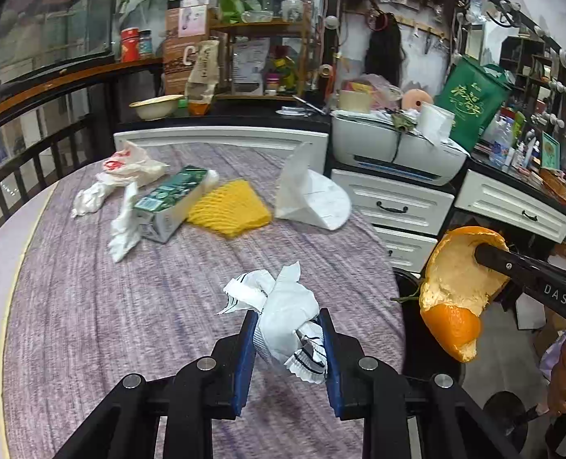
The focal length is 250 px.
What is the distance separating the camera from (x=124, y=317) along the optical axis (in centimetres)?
19.3

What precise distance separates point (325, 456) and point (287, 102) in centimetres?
92.2

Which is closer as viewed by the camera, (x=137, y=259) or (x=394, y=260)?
(x=137, y=259)

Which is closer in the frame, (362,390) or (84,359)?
(362,390)

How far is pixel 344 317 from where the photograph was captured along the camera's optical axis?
213mm

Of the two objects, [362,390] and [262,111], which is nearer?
[362,390]

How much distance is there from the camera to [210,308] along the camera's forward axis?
21.4cm

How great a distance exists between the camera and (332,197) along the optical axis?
346 millimetres

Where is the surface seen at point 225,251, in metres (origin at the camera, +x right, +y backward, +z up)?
(-0.064, -0.277, -0.024)

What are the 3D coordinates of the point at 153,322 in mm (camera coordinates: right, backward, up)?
(-117, -194, -81)

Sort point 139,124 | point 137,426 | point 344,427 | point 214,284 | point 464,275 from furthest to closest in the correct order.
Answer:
1. point 139,124
2. point 214,284
3. point 464,275
4. point 344,427
5. point 137,426

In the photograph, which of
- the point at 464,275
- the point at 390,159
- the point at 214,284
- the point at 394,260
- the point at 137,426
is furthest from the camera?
the point at 394,260

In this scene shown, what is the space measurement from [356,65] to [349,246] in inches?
35.60

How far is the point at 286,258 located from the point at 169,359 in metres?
0.158

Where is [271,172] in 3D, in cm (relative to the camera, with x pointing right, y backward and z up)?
(-2.1, -45.0, 10.3)

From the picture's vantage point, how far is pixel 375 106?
0.714m

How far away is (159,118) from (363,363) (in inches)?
35.85

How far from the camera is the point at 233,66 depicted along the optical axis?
0.800m

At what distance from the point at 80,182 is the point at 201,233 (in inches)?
15.83

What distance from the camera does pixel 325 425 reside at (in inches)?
5.29

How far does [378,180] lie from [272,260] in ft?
1.914

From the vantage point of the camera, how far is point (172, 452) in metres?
0.036

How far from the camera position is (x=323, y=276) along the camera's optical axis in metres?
0.253
